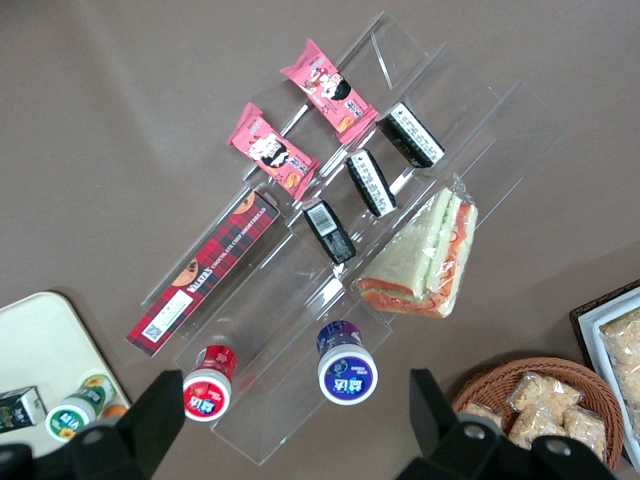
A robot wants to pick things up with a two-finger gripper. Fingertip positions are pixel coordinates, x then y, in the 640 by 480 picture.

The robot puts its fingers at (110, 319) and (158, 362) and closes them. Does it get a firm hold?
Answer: No

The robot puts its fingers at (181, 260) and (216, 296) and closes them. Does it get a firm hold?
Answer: Yes

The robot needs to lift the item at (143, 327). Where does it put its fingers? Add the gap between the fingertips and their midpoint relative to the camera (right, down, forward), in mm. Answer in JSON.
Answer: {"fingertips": [[187, 253], [226, 285]], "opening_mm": 63, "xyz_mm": [-147, 36, 482]}

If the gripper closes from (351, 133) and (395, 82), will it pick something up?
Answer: No

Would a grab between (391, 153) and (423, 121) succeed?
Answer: Yes

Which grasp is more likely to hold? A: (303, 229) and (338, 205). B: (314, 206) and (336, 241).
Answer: A

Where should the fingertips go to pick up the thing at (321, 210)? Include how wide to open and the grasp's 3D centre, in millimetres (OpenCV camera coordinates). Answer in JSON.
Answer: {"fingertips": [[308, 240], [347, 217]], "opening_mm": 53, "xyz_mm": [4, -14, 447]}

